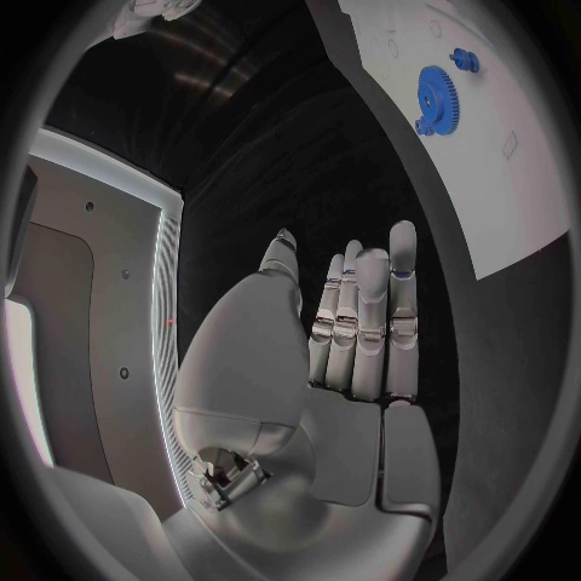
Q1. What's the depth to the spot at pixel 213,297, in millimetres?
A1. 796

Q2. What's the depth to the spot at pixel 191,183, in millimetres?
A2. 1165

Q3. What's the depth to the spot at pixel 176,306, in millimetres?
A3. 1166

